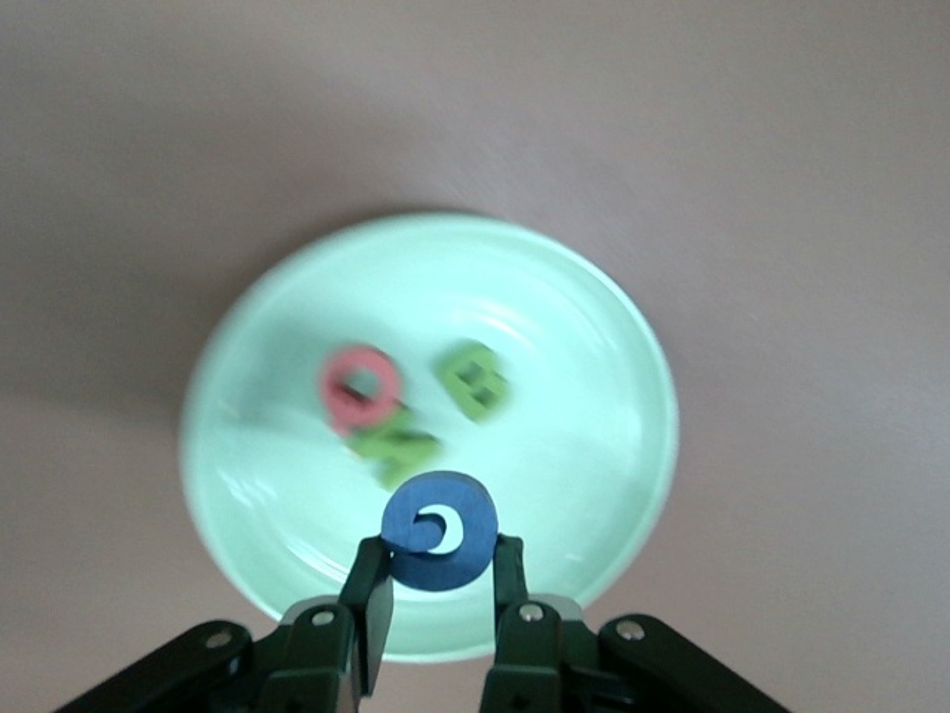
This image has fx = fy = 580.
Comparing the red round letter at x=362, y=386 and the blue round letter at x=440, y=531, the more distant object is the red round letter.
The physical width of the blue round letter at x=440, y=531 comes out to 3.0 cm.
